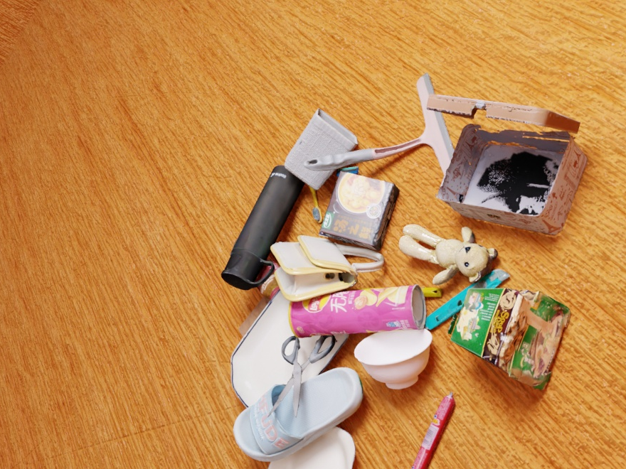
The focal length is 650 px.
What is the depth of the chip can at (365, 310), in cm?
102.6
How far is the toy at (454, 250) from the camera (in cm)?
99.1
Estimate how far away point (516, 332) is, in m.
0.827
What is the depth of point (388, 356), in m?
0.948
